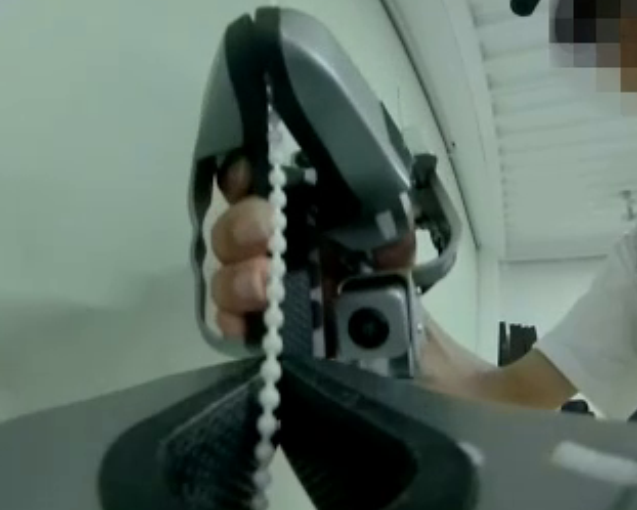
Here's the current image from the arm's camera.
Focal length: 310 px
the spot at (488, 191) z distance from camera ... 2.3 m
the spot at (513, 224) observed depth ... 2.9 m
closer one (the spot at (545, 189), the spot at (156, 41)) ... The spot at (156, 41)
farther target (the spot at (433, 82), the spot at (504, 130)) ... The spot at (504, 130)
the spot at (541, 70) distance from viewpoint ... 1.3 m
